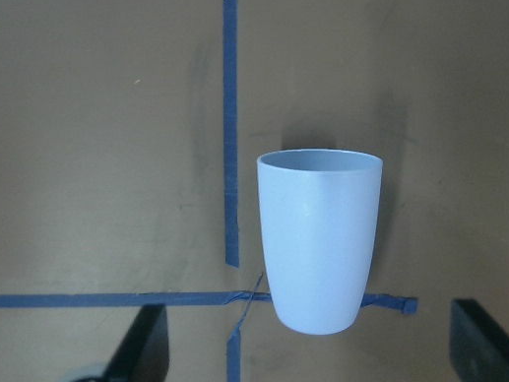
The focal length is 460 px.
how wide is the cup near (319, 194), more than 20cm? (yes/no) no
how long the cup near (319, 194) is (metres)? Somewhere around 0.12m.
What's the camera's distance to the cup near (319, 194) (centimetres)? About 26cm from the camera.
